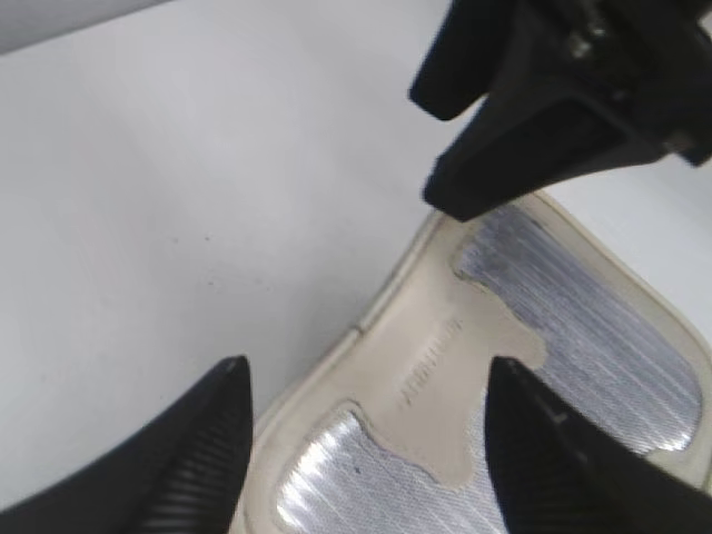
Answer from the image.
(1) Along the gripper's pointing direction, would the lid at [446, 379] lie beyond a 200 mm advance? (yes/no)
Solution: no
(2) Checking alignment with the lid at [446, 379]: does the arm go left or right?
Solution: right
